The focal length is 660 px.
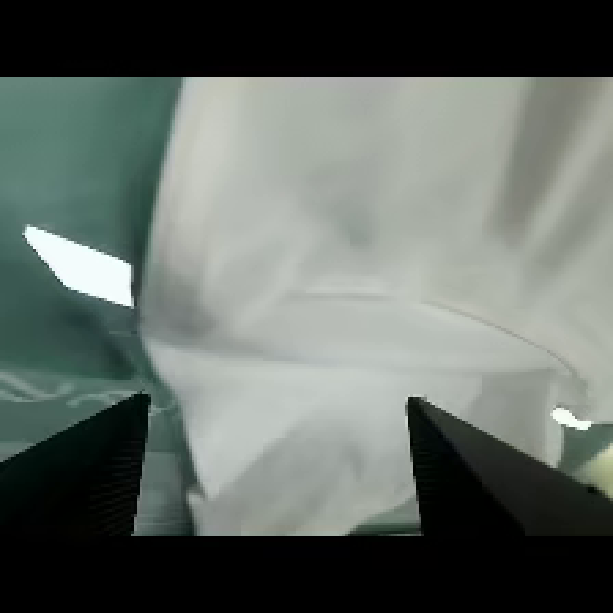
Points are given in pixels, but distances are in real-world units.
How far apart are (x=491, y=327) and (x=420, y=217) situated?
0.08 m

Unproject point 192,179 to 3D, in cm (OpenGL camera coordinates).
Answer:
(-2.3, 3.4, -16.0)

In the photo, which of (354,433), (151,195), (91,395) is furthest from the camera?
(354,433)

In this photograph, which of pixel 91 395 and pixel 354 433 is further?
pixel 354 433

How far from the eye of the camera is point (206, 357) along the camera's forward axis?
0.21 m

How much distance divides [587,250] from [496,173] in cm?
7.9

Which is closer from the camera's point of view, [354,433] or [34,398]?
[34,398]

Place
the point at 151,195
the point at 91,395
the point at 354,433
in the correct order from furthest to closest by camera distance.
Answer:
the point at 354,433
the point at 91,395
the point at 151,195

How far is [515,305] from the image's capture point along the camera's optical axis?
0.26m

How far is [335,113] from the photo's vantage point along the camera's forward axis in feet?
0.52

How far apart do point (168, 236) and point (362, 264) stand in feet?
0.20

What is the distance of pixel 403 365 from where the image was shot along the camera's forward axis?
0.834 feet

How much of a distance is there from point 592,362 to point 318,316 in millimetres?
196

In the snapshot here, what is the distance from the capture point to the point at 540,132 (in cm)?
19.3

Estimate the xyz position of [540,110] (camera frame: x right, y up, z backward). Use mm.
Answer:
(72, 59, -187)

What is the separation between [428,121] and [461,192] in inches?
1.28

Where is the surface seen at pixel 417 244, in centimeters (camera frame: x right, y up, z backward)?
(4.1, 2.3, -20.5)

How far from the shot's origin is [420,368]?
261mm

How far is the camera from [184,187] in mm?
161

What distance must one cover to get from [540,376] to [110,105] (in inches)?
9.90

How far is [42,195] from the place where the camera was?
151 mm

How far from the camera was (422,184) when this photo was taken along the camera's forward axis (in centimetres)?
18.8

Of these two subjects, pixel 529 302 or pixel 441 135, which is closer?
pixel 441 135
